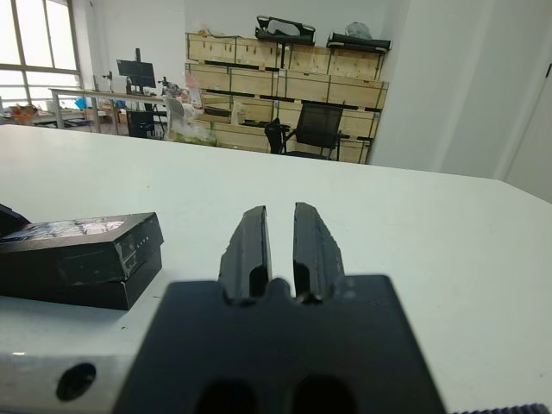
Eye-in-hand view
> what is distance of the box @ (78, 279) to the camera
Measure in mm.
Looks like 150mm.
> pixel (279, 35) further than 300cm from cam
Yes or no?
no
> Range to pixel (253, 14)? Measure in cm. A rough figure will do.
256cm from the camera.
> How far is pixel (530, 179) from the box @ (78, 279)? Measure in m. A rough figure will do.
I get 2.72m.
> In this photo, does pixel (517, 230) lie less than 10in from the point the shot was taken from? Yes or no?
no
